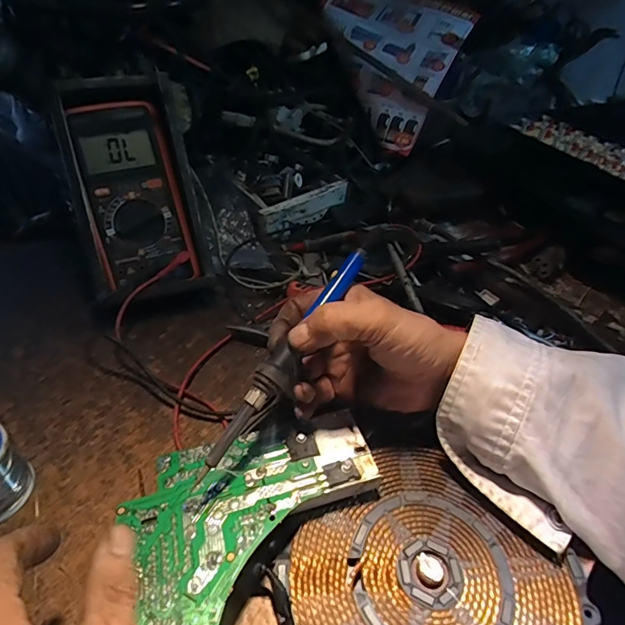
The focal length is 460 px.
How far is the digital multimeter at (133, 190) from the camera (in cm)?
42.7
